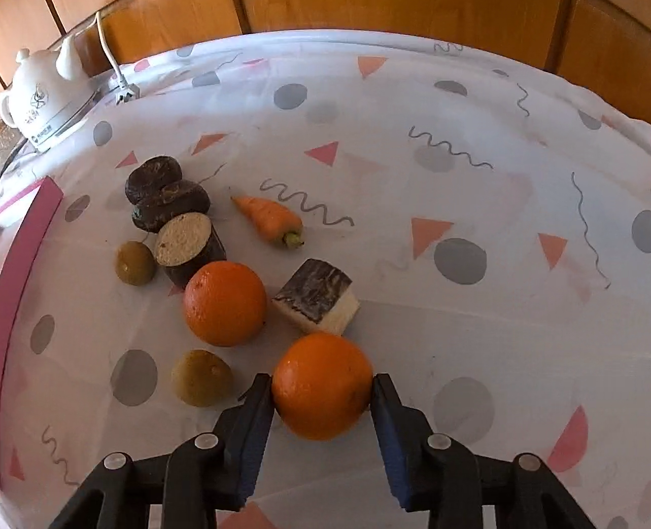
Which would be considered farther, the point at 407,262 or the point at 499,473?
the point at 407,262

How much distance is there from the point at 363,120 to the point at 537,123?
5.83 inches

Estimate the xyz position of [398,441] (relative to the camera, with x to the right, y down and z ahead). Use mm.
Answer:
(20, 47, 73)

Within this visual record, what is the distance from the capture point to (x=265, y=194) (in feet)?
0.624

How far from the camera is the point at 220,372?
118 millimetres

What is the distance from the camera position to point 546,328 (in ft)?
0.424

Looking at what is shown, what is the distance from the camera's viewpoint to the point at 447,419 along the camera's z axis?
0.114 meters

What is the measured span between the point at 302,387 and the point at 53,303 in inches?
7.87

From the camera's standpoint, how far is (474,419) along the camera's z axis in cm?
11.2

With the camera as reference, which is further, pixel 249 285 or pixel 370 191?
pixel 370 191

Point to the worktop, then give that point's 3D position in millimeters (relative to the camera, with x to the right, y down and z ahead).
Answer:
(506, 189), at (120, -53, 180)

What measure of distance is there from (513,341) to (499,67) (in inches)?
12.04

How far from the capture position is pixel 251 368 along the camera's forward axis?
13.2 centimetres

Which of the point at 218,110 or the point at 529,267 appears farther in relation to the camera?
the point at 218,110

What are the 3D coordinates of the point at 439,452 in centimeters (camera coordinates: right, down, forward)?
(3.0, 4.8, 6.6)

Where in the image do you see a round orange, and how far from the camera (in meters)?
[322,385], 0.096 meters

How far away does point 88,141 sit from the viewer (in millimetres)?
261

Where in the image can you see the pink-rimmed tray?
(6, 301)

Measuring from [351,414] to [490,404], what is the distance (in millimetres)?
68

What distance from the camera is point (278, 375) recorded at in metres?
0.103
